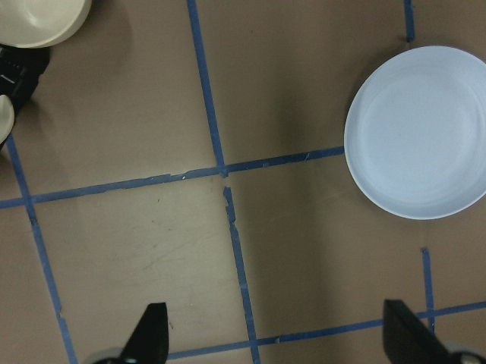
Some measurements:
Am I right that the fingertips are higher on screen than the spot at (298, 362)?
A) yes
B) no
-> A) yes
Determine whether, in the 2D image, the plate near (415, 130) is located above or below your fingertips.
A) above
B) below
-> A) above
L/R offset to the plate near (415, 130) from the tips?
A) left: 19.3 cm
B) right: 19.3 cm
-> B) right: 19.3 cm
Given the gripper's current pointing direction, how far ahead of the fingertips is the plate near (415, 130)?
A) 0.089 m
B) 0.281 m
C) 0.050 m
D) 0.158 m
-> B) 0.281 m
